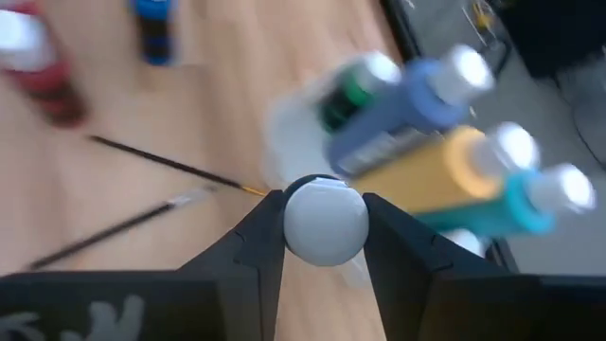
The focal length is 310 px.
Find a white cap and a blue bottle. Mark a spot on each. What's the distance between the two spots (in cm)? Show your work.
White cap: at (461, 80), depth ≈ 18.2 cm
Blue bottle: at (421, 107), depth ≈ 19.8 cm
Gap in the image plane ≈ 2.2 cm
Depth gap = 19.8 - 18.2 = 1.6 cm
Straight-line distance = √(gap in the image plane² + depth gap²) = √(2.2² + 1.6²) = 2.7 cm
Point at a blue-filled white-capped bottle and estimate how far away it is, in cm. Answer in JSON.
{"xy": [158, 29], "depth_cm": 24.7}
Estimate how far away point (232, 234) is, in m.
0.073
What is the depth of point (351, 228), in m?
0.095
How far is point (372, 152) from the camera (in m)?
0.250
